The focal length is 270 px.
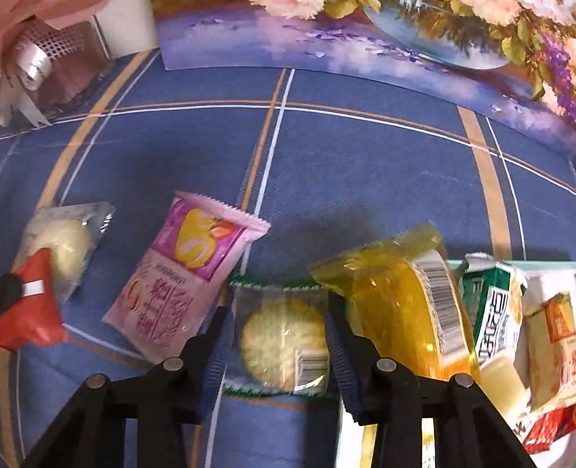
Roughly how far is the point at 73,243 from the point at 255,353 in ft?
0.47

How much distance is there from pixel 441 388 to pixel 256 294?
0.356 feet

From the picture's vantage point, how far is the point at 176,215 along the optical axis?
14.7 centimetres

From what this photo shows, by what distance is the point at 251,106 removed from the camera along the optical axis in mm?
231

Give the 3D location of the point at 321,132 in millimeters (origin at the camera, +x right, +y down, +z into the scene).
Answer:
(29, -86, 216)

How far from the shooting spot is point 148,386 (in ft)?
0.20

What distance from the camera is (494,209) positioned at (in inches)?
7.44

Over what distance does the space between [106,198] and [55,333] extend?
0.13 m

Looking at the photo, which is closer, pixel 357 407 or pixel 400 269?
pixel 357 407

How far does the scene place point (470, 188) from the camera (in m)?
0.20

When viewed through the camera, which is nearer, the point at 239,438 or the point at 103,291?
the point at 239,438

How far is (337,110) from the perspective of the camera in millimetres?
228

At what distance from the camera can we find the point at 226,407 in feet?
0.44

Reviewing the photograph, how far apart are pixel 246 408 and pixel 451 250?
0.18 m

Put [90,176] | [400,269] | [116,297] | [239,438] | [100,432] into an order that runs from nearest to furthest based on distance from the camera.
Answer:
[100,432] → [400,269] → [239,438] → [116,297] → [90,176]

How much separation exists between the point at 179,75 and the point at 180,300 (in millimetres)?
268

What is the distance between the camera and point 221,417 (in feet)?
0.43

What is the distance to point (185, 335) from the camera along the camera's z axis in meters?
0.13

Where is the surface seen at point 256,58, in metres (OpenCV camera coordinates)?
(-0.032, -0.194, 0.250)

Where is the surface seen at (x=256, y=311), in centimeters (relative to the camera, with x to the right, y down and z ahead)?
(-1.7, 4.2, 14.0)

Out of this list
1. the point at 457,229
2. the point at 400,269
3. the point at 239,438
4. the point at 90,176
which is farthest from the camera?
the point at 90,176

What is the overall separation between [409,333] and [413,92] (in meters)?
0.27

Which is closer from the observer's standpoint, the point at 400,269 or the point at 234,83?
the point at 400,269
